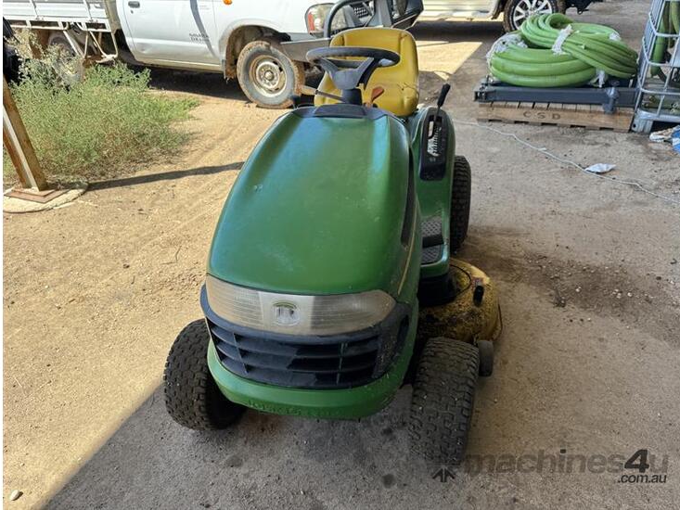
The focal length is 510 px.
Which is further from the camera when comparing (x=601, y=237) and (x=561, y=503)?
(x=601, y=237)

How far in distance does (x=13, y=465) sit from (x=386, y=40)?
3.37m

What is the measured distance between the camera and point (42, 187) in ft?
15.2

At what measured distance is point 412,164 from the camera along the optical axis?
2.10 metres

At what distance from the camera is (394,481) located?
83.3 inches

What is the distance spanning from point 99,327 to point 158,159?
2565mm

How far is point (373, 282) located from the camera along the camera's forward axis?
1604 millimetres

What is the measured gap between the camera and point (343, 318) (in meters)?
1.58

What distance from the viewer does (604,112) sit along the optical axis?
506 cm

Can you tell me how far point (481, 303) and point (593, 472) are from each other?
0.86 m

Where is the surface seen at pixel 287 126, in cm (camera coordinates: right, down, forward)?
(-22, -54, 212)

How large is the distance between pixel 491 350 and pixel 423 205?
2.95ft

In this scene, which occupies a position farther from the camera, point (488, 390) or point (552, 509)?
point (488, 390)

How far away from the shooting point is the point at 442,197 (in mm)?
2828

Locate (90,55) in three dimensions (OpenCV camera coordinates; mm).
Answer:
(-3619, -2899, 7352)

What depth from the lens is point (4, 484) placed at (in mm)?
2264

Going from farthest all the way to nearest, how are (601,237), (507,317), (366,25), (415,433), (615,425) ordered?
(366,25) → (601,237) → (507,317) → (615,425) → (415,433)

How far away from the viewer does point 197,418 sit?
85.1 inches

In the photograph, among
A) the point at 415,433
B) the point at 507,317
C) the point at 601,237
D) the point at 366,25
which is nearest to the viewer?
the point at 415,433

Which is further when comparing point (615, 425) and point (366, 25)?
point (366, 25)

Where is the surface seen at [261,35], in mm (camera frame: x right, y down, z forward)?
(-963, -2680, 6178)

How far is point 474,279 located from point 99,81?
5040 millimetres

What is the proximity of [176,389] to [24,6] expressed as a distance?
759 cm
